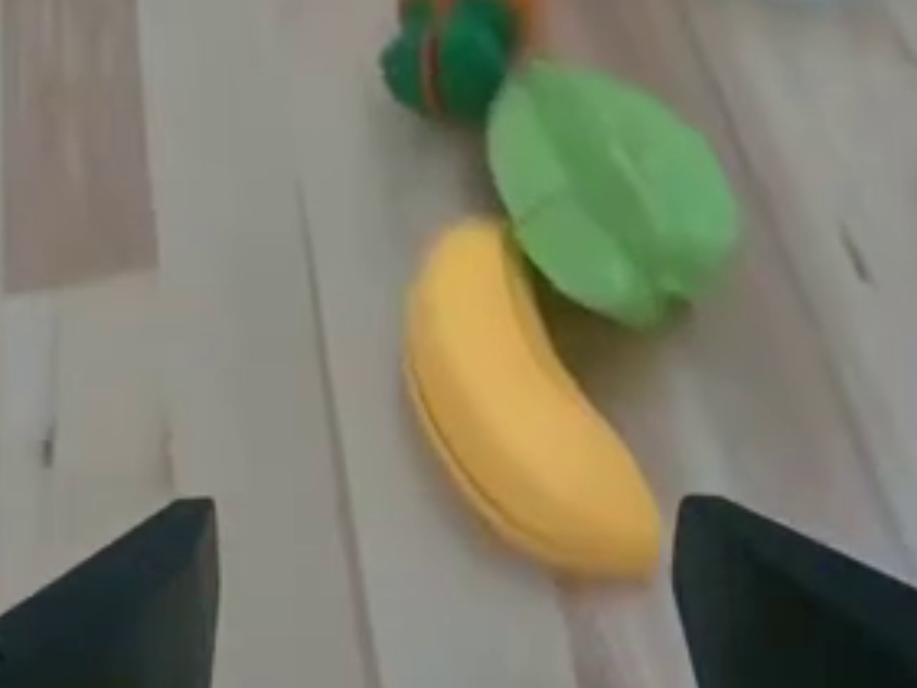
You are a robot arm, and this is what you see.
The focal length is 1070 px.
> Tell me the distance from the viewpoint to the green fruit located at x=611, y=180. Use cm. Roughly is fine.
25 centimeters
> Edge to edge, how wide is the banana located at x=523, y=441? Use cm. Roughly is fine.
3 centimeters
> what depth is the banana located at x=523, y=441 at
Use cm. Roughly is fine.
23 centimeters
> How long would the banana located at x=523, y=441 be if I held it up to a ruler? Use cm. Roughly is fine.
8 centimeters
